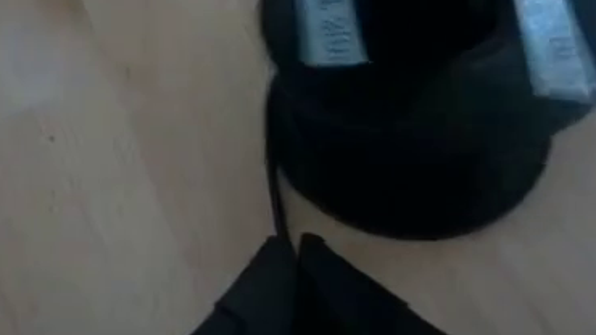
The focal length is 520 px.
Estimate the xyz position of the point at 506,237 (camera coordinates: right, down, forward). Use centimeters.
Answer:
(4.4, 1.5, 11.7)

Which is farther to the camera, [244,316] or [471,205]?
[471,205]

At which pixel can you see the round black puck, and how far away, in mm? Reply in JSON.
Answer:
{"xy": [443, 73], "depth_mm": 99}

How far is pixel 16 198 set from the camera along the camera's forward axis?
0.12m

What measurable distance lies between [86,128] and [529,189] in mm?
105

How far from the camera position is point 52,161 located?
0.397ft

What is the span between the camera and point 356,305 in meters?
0.08

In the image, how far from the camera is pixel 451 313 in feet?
0.35

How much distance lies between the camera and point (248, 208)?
11.8 centimetres

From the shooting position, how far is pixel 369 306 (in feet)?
0.25

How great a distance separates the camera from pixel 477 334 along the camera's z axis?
4.17 inches

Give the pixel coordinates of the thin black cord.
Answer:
(274, 195)

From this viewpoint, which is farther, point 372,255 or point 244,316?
point 372,255

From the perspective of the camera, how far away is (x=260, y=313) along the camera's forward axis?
7.3 centimetres

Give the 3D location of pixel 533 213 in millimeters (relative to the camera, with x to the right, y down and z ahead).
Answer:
(51, 10, 120)

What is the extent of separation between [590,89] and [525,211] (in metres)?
0.03

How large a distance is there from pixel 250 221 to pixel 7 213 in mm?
56

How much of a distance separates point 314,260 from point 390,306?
2.0 centimetres
